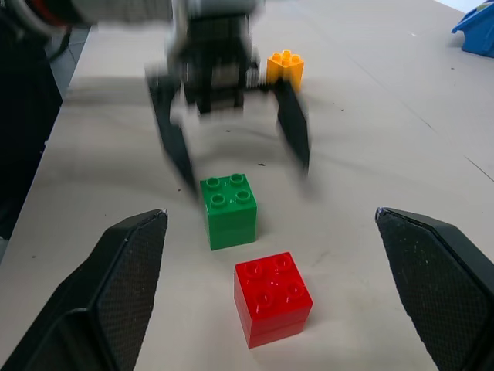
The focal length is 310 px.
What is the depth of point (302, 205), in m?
0.23
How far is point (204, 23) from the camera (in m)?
0.17
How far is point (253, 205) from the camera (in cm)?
18.3
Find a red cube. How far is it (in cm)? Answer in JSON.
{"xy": [272, 297], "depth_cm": 13.8}
